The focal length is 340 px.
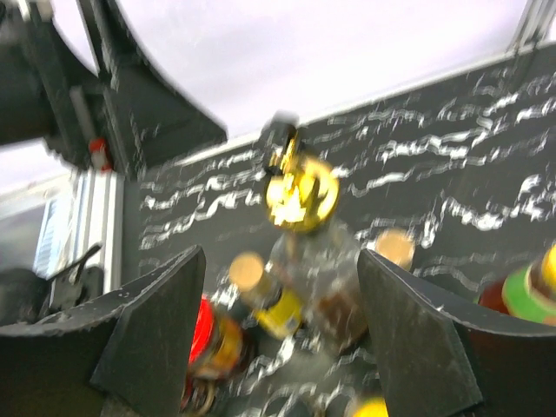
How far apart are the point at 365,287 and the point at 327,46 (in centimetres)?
46.5

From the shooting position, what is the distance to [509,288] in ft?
0.754

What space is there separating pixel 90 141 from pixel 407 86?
481 mm

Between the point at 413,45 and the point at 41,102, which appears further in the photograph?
the point at 413,45

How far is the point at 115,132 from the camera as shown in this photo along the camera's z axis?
0.576 feet

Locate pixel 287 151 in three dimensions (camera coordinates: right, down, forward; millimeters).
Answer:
(3, -24, 133)

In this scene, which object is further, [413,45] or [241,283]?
[413,45]

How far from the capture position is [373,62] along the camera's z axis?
0.545 m

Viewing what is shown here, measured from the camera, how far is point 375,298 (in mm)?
121

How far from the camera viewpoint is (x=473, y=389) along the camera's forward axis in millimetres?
60

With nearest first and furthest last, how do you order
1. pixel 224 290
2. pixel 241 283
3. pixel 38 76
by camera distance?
pixel 38 76 → pixel 241 283 → pixel 224 290

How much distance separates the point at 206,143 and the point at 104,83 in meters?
0.074

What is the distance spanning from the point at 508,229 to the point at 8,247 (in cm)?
71.1

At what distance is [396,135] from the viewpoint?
0.487 meters

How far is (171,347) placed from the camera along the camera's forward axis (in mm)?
109

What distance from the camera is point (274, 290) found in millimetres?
277

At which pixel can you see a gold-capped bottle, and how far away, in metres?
(300, 195), 0.142 metres

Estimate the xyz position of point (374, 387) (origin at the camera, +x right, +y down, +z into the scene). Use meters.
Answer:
(0.092, 0.174, 0.334)
